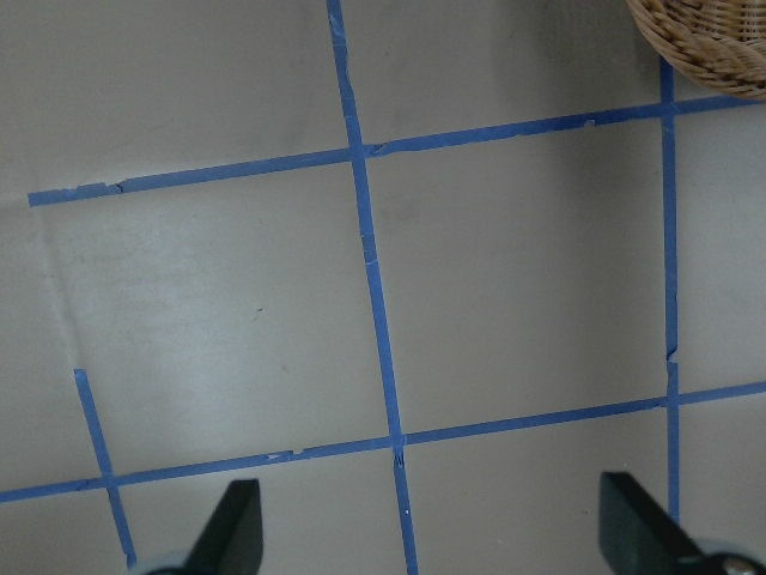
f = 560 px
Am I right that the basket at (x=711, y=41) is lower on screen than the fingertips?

No

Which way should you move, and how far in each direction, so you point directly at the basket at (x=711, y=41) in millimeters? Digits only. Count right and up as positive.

[217, 205]

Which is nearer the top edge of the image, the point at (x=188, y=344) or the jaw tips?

The point at (x=188, y=344)

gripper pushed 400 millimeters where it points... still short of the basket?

No

